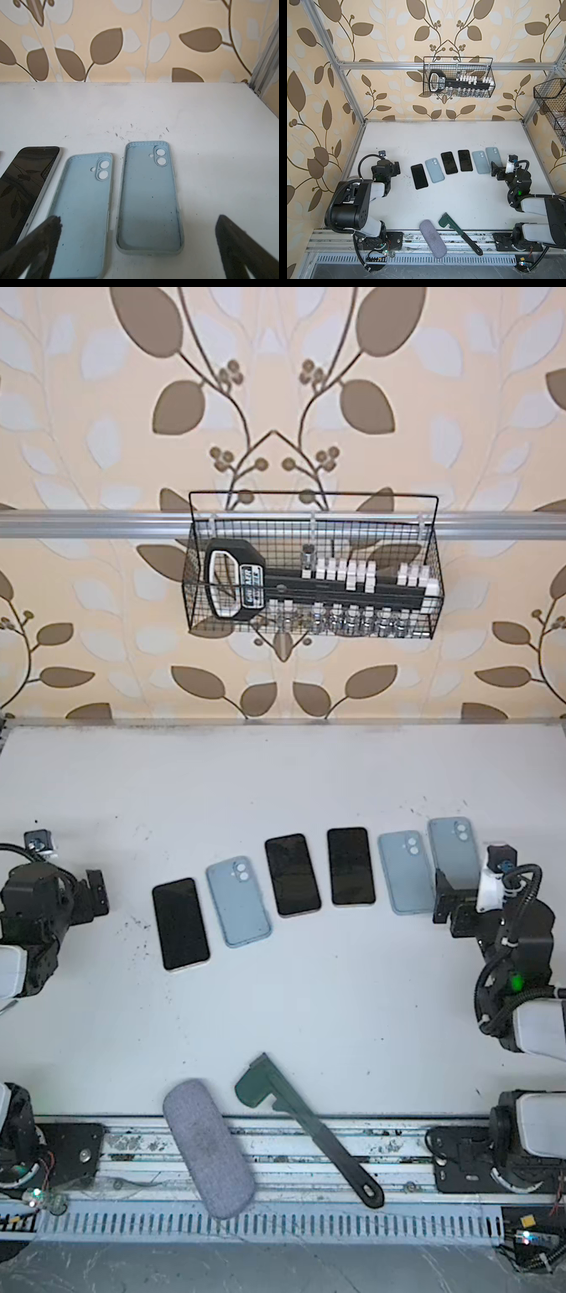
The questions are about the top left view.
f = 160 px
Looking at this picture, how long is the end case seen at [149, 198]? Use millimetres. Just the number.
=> 153
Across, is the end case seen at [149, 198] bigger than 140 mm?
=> no
